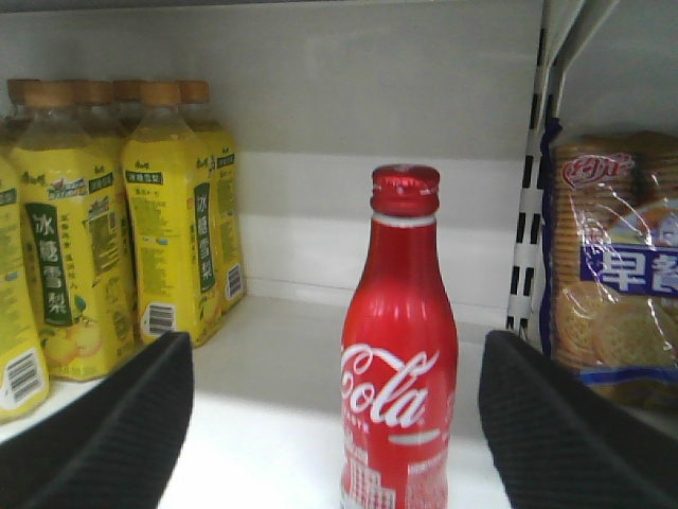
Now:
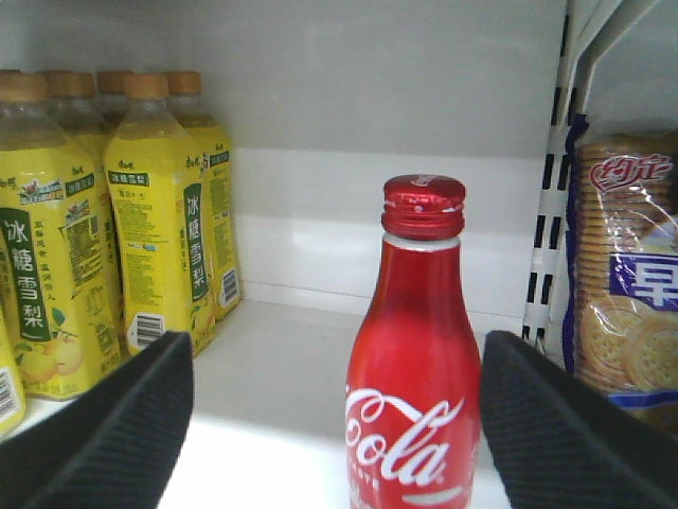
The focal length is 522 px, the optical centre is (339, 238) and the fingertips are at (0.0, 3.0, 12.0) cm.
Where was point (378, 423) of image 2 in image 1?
[368, 374]
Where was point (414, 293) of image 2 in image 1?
[397, 262]
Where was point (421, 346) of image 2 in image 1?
[402, 307]
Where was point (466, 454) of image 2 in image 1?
[443, 401]
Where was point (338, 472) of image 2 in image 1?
[334, 439]
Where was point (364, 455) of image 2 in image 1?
[356, 403]
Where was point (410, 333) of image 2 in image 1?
[394, 296]
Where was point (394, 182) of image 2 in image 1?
[380, 169]
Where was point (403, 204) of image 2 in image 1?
[387, 186]
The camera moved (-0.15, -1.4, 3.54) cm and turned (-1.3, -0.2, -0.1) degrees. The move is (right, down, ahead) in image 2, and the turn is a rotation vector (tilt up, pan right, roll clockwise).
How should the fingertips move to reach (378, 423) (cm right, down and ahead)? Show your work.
In image 1: (368, 374)
Lens distortion: small
Corrected for the turn = (368, 374) rotated by (1.3, 0.2, 0.1) degrees = (369, 362)
Parallax in y = 362 − 423 = -61 px
Pixels from centre = 362 − 238 = 124 px
Depth = (focal length × move down − pixels from centre × move ahead) / parallax = (522 × (-1.4) − 124 × 3.54) / (-61) = (-730.8 − 438.96) / (-61) = -1169.76 / (-61) = 19.2 cm
Right of the camera = (x − centre x) × depth / focal length = (378 − 339) × 19.2 / 522 = 1.4 cm
Down from the camera = (y − centre y) × depth / focal length = (423 − 238) × 19.2 / 522 = 6.8 cm
Offset = (right, down, depth) − fingertips = (1.4, 6.8, 19.2) − (0.0, 3.0, 12.0) = (1.4, 3.8, 7.2) cm
Is that point where the fingertips would close? no
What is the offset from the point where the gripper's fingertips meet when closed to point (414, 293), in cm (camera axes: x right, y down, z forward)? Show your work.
In image 1: (397, 262)
Lens distortion: small
Corrected for the turn = (397, 262) rotated by (1.3, 0.2, 0.1) degrees = (399, 250)
Parallax in y = 250 − 293 = -43 px
Pixels from centre = 250 − 238 = 12 px
Depth = (focal length × move down − pixels from centre × move ahead) / parallax = (522 × (-1.4) − 12 × 3.54) / (-43) = (-730.8 − 42.48) / (-43) = -773.28 / (-43) = 18.0 cm
Right of the camera = (x − centre x) × depth / focal length = (414 − 339) × 18.0 / 522 = 2.6 cm
Down from the camera = (y − centre y) × depth / focal length = (293 − 238) × 18.0 / 522 = 1.9 cm
Offset = (right, down, depth) − fingertips = (2.6, 1.9, 18.0) − (0.0, 3.0, 12.0) = (2.6, -1.1, 6.0) cm
Is that point where the fingertips would close? no
